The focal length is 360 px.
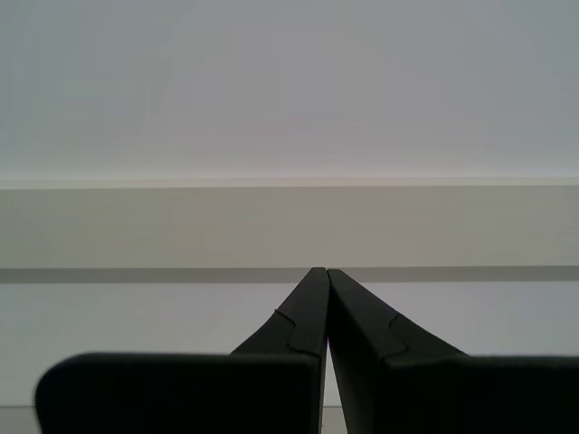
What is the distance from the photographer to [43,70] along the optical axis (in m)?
0.366

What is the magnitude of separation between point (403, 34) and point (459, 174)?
15.2cm

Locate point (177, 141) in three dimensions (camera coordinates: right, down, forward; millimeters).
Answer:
(-119, -79, 380)

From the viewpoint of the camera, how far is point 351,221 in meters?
0.386

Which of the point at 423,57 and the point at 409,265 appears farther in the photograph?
the point at 409,265

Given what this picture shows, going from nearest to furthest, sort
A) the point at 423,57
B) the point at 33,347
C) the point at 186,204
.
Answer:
the point at 423,57 → the point at 186,204 → the point at 33,347

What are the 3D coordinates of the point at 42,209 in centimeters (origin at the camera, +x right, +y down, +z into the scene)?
(-28.3, -0.6, 40.5)

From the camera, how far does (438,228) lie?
0.382 m

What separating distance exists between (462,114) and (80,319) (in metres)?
0.507

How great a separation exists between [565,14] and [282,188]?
0.309 meters

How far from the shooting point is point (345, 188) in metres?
0.374

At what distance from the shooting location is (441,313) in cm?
41.1

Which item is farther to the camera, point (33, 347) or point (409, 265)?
point (33, 347)

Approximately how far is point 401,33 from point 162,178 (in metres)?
0.287

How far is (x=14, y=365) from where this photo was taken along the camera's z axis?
1.548 ft

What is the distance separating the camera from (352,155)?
37.5 cm

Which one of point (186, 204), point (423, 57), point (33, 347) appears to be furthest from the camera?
point (33, 347)

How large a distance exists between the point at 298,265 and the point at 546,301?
0.931 feet

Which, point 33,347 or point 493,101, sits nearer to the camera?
point 493,101

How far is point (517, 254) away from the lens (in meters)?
0.386

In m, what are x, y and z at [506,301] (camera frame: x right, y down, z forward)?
(0.248, 0.099, 0.402)

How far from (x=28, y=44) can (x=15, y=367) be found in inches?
16.05

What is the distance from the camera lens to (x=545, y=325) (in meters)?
0.405
